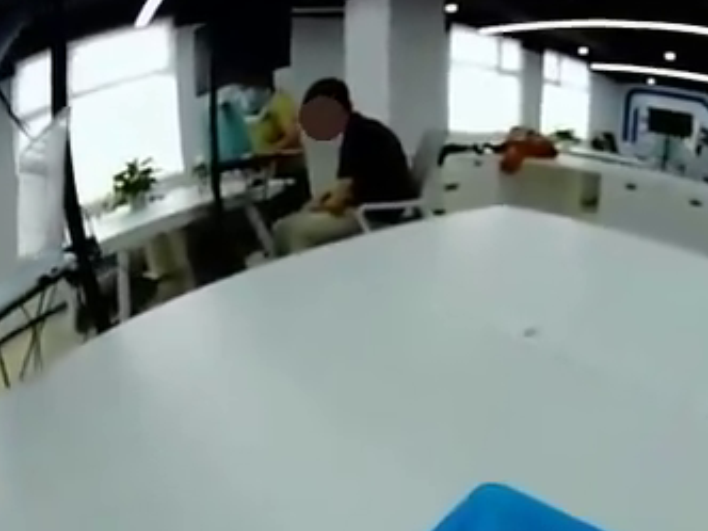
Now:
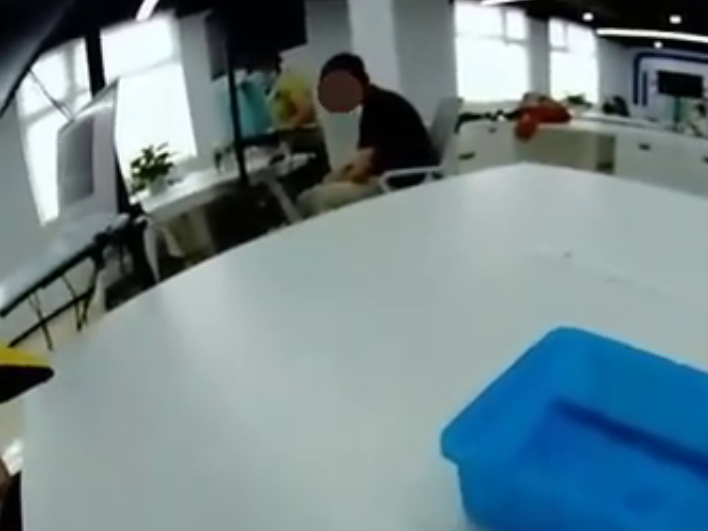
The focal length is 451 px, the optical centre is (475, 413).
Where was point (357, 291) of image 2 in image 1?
[288, 372]
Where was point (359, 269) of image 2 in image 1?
[297, 341]
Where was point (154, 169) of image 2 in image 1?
[137, 184]
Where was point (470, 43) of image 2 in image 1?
[464, 72]
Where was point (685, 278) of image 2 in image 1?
[663, 364]
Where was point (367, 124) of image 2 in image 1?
[347, 154]
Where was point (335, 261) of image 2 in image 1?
[276, 326]
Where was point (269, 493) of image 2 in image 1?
out of view
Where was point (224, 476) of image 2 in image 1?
out of view
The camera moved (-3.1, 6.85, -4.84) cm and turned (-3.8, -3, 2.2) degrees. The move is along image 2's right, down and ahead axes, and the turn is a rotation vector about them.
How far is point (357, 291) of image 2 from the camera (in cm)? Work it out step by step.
Same point in image 1: (288, 372)
Lens distortion: too large to triangulate
Depth ≈ 43.9 cm
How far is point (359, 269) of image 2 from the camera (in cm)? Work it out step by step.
Same point in image 1: (297, 341)
Lens distortion: too large to triangulate
Depth ≈ 48.8 cm
